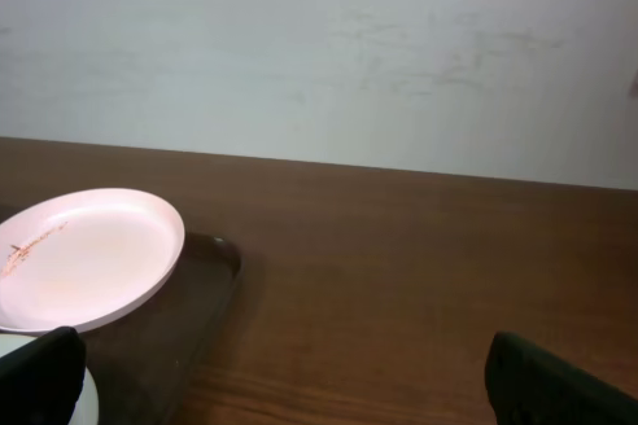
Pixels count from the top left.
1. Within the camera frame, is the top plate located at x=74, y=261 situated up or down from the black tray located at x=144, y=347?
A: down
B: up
B
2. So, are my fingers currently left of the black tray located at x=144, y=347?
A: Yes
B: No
B
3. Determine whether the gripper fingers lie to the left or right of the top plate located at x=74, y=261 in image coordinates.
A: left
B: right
B
